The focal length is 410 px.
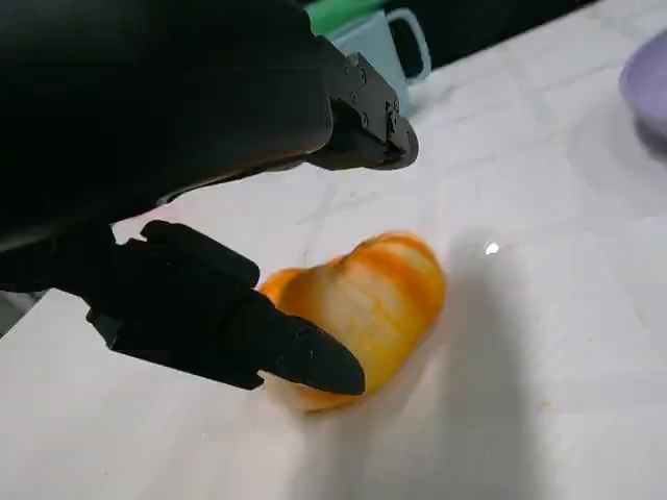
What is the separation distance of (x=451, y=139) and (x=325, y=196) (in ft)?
0.392

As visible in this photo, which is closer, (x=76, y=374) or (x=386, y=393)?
(x=386, y=393)

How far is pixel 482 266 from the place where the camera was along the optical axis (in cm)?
21.7

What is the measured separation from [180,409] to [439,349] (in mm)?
152

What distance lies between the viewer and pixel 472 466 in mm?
142

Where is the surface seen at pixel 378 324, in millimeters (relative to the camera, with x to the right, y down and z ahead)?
(16, 30, 170)

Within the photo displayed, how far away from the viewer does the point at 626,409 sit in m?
0.135

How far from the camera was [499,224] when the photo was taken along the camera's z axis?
0.237 metres

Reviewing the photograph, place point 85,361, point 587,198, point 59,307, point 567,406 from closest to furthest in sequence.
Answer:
point 567,406 → point 587,198 → point 85,361 → point 59,307

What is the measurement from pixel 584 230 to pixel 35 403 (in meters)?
0.396

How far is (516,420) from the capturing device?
14.8 centimetres

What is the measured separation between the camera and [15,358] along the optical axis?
1.314 ft

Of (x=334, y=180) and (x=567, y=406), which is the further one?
(x=334, y=180)

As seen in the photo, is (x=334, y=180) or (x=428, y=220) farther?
(x=334, y=180)

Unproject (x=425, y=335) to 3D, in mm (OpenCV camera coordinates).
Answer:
(42, 41, 197)

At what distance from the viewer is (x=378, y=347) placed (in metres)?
0.169

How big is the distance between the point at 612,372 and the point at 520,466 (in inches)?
1.90

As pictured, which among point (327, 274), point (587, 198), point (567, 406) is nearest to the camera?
point (567, 406)

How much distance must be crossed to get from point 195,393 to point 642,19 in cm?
48.2

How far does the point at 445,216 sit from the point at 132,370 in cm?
24.2

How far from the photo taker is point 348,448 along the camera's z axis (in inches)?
6.65

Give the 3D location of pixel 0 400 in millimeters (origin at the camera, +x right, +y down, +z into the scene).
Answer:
(-288, 127, 346)

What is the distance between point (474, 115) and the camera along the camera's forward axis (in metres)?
0.365
